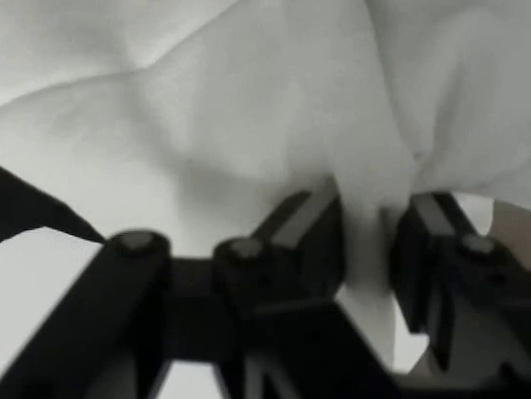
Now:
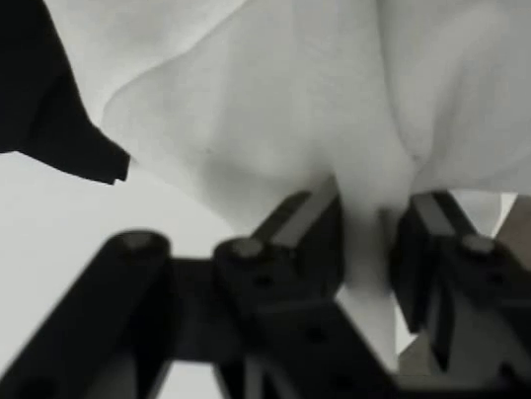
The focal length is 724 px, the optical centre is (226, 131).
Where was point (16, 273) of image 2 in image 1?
hidden
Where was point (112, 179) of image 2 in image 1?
hidden
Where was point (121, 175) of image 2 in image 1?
hidden
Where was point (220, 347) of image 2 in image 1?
on the gripper
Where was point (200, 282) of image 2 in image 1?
on the gripper
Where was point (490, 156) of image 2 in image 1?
moved
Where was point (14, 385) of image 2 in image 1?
on the gripper
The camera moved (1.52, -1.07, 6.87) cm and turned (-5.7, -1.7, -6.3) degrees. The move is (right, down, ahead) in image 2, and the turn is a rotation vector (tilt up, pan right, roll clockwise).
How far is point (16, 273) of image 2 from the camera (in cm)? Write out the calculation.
Same point in image 1: hidden, so can't triangulate
Estimated depth ≈ 56.2 cm
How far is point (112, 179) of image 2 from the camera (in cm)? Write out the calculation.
Same point in image 1: hidden, so can't triangulate
Estimated depth ≈ 48.7 cm
